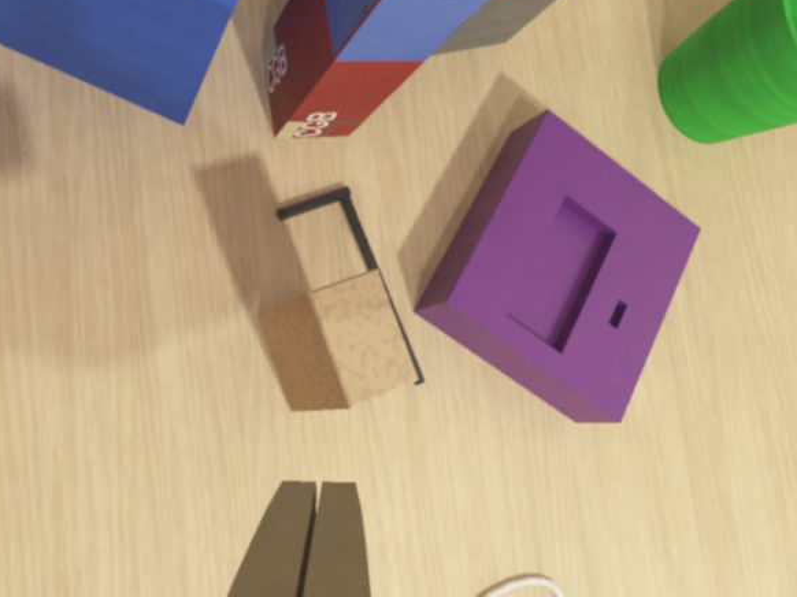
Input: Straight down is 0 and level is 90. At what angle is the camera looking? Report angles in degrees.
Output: 25
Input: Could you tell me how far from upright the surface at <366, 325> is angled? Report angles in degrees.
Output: 90
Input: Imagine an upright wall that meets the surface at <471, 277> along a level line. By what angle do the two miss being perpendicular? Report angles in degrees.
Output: 0
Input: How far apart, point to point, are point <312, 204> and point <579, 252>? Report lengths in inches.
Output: 4.3
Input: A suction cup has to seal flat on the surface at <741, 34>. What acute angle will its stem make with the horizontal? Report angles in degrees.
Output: 8
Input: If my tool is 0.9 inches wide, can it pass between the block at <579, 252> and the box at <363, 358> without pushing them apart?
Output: yes
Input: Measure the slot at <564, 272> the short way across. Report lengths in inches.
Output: 1.1
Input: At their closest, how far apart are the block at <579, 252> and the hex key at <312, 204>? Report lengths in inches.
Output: 0.3
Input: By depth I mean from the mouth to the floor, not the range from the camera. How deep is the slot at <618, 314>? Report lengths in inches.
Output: 0.2
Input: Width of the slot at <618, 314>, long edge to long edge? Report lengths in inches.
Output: 0.2
